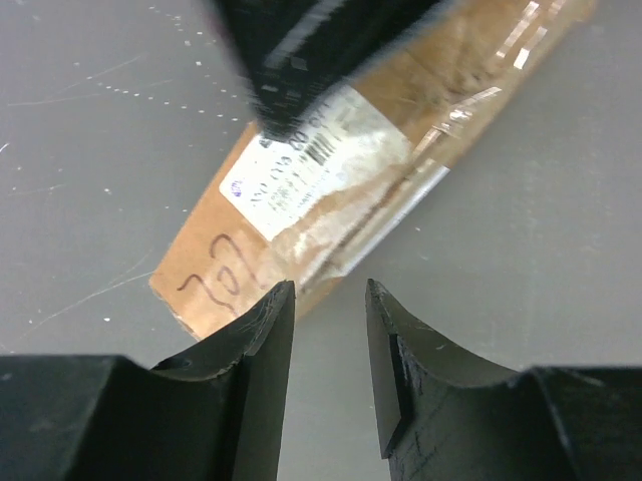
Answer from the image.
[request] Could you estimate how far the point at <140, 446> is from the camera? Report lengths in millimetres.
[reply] 39 mm, roughly.
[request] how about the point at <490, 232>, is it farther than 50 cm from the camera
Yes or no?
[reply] No
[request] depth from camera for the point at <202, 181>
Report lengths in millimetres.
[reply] The camera is 278 mm from the point at <202, 181>.
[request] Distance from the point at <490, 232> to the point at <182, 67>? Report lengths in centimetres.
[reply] I get 22.8 cm.
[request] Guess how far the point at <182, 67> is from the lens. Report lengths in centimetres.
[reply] 26.7 cm, roughly.
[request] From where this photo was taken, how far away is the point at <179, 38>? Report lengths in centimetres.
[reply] I'd estimate 26.4 cm.
